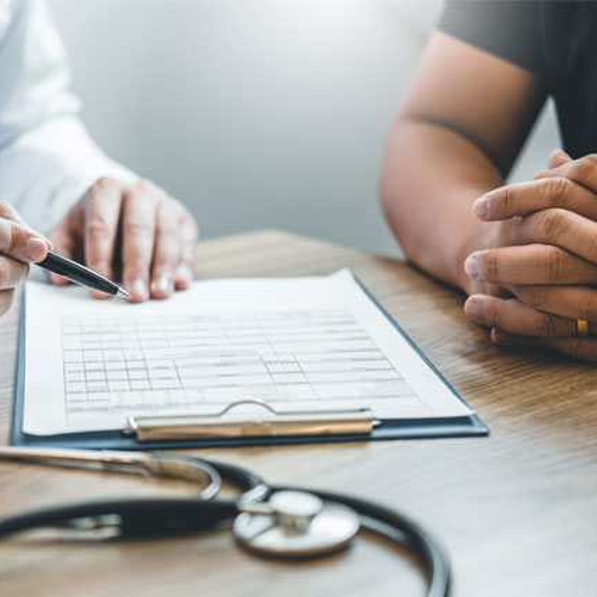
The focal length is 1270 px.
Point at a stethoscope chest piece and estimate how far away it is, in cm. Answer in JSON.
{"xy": [294, 526], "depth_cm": 50.0}
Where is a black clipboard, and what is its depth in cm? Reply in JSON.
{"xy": [247, 440], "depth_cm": 57.3}
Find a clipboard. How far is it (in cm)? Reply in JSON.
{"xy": [243, 428], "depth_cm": 57.5}
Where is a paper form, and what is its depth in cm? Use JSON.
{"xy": [220, 355], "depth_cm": 66.8}
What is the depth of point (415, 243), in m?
0.873
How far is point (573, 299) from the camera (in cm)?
68.4
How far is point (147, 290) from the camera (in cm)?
78.8
